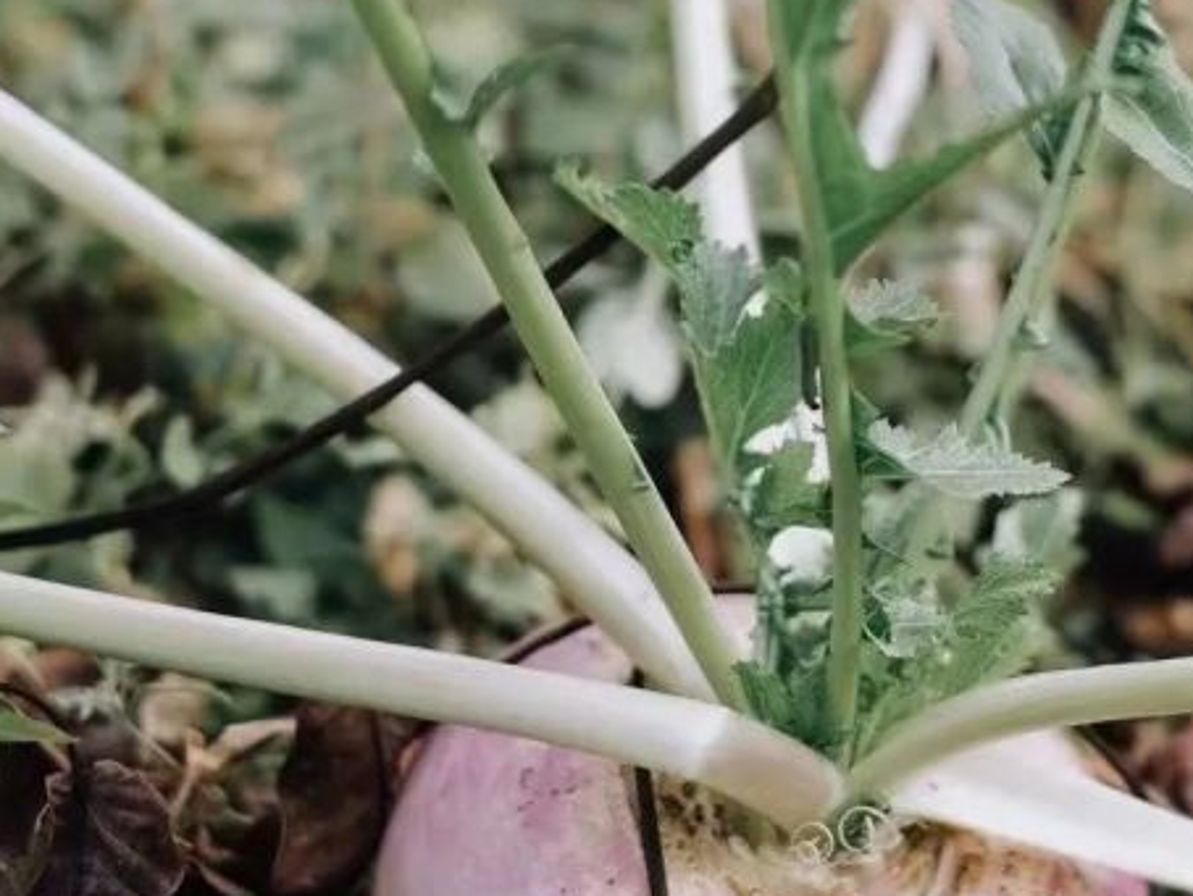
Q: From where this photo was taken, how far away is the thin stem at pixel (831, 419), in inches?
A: approx. 16.4 inches
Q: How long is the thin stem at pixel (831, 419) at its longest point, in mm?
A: approx. 83 millimetres
